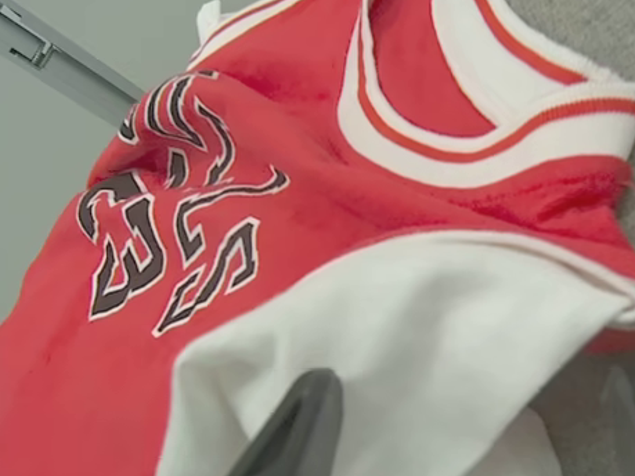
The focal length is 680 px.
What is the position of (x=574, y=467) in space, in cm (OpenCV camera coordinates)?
(4.9, 4.4, 12.3)

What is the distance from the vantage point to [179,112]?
0.287 metres

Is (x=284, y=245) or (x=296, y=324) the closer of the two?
(x=296, y=324)

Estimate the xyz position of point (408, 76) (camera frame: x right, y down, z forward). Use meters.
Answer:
(0.028, -0.048, 0.211)

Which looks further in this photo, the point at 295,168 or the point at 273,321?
the point at 295,168

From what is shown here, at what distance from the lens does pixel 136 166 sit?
334mm

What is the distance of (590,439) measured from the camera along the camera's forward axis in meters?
0.123

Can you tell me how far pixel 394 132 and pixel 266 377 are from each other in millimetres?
88

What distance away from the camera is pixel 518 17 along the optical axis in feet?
0.627

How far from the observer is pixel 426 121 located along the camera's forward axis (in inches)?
7.59

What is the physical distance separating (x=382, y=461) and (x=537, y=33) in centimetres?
11.8

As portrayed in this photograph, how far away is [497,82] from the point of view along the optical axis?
0.178 meters

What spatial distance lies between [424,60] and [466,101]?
0.103 feet

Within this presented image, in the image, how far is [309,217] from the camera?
0.687 ft

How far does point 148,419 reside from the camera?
24.0cm

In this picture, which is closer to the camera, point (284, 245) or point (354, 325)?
point (354, 325)

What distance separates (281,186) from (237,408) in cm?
9.9

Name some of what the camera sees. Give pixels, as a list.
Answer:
- crumpled sleeve (397, 363)
